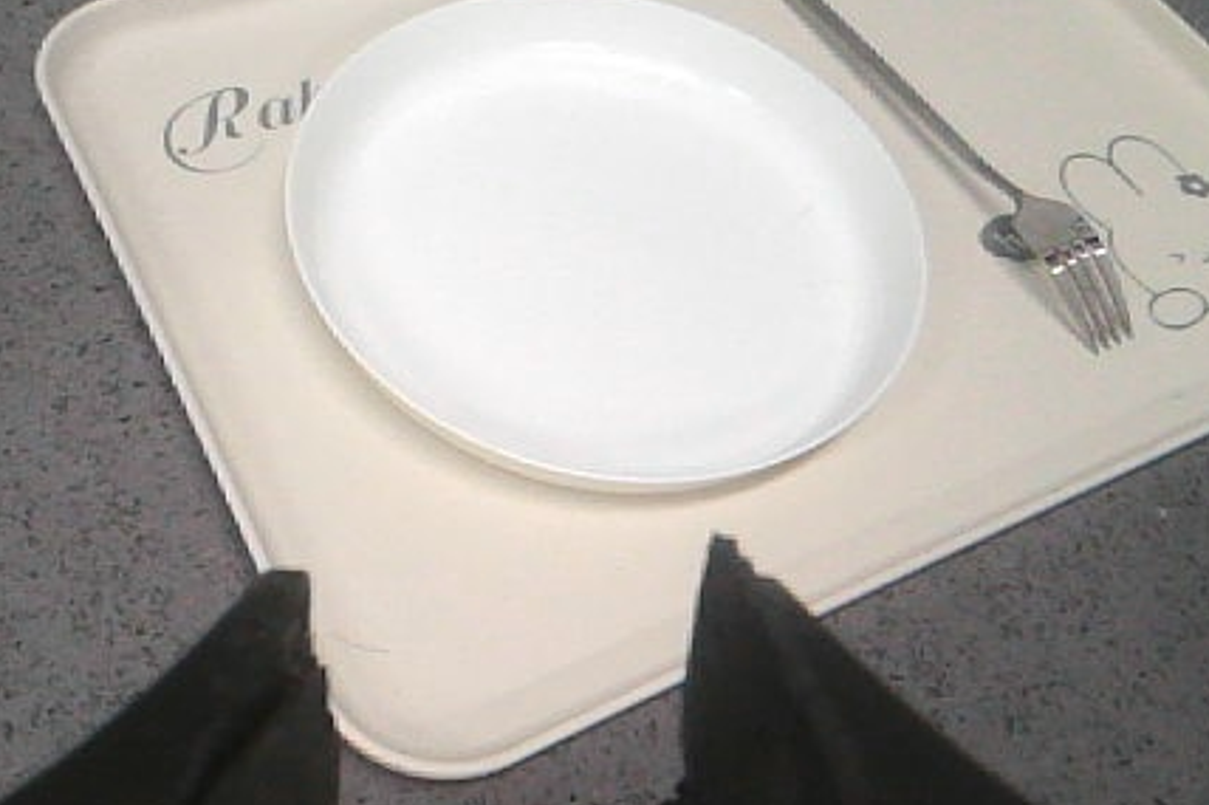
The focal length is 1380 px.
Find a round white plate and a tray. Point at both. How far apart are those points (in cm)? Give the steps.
Round white plate: pixel (617, 247), depth ≈ 40.3 cm
Tray: pixel (498, 611), depth ≈ 33.4 cm
Offset in the image plane ≈ 9.9 cm
Depth offset = 40.3 − 33.4 = 6.9 cm
Distance = √(offset in the image plane² + depth offset²) = √(9.9² + 6.9²) = 12.1 cm
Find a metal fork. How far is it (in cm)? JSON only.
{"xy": [1049, 233], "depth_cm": 42.8}
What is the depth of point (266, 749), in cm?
9.4
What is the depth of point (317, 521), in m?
0.342
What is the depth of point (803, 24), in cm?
47.6
